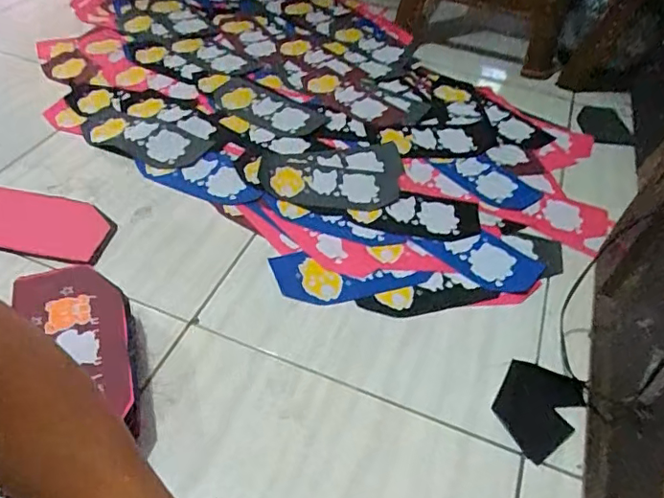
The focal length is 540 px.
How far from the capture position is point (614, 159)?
951 millimetres

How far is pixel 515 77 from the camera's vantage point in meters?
1.142

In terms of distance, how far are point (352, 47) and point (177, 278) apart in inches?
28.64

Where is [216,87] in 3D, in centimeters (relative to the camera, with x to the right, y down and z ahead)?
(-22.6, -31.4, 104.6)

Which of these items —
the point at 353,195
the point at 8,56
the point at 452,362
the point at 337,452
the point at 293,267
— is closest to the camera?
the point at 337,452

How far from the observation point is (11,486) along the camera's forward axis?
11.24 inches

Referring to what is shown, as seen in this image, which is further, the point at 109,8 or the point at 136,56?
the point at 109,8

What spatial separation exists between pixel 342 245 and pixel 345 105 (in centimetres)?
35.1

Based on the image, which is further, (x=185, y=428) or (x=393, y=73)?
(x=393, y=73)

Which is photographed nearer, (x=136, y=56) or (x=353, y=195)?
(x=353, y=195)

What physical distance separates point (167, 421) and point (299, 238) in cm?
31.0

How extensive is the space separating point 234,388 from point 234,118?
0.529 m

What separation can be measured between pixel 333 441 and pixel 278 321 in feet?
0.546

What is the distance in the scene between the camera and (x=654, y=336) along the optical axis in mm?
547

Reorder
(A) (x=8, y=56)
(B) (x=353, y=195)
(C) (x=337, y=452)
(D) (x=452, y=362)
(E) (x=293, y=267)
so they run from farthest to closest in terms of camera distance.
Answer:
(A) (x=8, y=56)
(B) (x=353, y=195)
(E) (x=293, y=267)
(D) (x=452, y=362)
(C) (x=337, y=452)

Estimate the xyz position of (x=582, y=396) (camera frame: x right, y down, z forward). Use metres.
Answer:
(0.289, 0.170, 0.623)

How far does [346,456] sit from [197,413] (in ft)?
0.532

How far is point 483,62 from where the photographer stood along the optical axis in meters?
1.155

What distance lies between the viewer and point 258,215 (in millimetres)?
793

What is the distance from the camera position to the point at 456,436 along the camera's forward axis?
58.1cm

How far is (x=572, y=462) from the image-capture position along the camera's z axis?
0.569 meters

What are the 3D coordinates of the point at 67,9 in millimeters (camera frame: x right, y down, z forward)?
(-602, -547, 1224)

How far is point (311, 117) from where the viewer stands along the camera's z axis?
985mm
